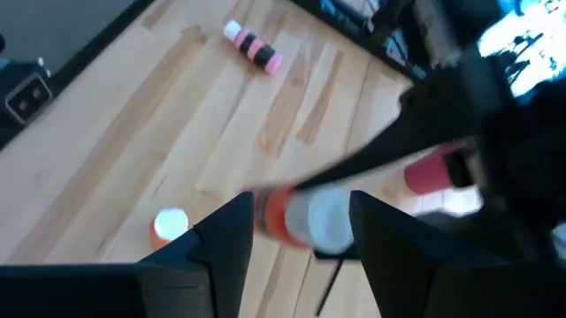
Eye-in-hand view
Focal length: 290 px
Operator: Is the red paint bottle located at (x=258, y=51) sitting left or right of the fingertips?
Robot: left
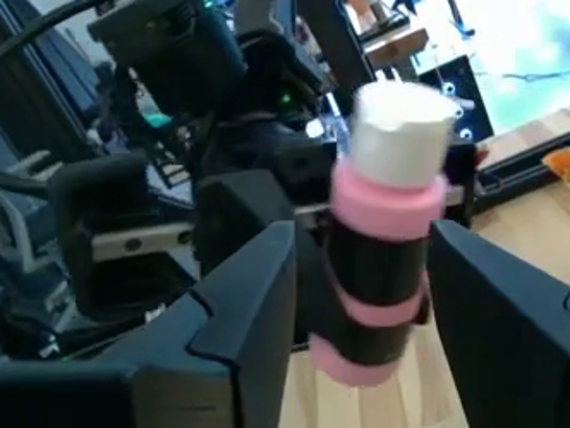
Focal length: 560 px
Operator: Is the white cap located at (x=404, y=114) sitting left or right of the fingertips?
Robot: right
